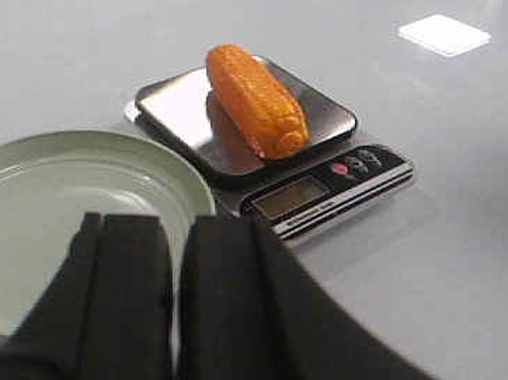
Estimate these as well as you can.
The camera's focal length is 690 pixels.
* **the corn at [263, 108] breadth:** 4.4 cm
